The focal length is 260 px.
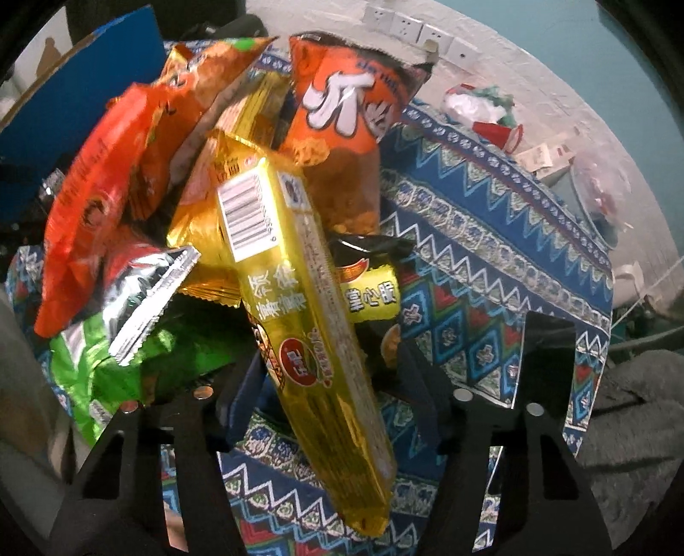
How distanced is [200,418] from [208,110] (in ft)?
0.590

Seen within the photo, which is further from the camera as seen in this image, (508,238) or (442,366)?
(508,238)

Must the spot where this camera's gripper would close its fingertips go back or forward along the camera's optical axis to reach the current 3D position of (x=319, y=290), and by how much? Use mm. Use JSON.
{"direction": "back", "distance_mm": 32}

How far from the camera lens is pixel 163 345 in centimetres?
10.1

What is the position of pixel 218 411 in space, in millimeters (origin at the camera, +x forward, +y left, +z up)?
(67, 34, -41)

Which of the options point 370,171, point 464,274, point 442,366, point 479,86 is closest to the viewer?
point 370,171

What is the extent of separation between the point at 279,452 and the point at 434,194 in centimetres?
21.7

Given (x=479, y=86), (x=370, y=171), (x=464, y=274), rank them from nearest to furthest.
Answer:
(x=370, y=171) → (x=464, y=274) → (x=479, y=86)

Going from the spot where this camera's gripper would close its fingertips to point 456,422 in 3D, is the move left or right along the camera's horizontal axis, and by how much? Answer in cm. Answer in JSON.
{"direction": "right", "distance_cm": 3.7}

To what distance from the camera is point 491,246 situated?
0.192 metres

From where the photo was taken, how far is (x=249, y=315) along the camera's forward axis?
0.099 m

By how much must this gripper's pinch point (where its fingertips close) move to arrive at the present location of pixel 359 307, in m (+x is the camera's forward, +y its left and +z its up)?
(0.000, -0.013, 0.022)

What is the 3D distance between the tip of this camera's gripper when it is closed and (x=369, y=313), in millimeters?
26

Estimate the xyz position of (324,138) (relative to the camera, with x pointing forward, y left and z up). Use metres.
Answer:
(0.116, 0.003, 0.067)

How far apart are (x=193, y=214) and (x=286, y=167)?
0.047m

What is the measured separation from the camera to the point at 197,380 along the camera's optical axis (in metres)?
0.133

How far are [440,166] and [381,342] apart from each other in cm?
16.1

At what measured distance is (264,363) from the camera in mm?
101

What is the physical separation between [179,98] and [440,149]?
20.9cm

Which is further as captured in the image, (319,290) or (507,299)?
(507,299)

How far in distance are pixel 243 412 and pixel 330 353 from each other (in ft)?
0.125

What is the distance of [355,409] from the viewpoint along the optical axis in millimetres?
96

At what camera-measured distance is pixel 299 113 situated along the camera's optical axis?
0.121 metres

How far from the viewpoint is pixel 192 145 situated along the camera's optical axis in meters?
0.145

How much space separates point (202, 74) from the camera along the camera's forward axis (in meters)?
0.118

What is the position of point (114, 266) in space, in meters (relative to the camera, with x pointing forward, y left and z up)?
(0.080, 0.088, 0.004)
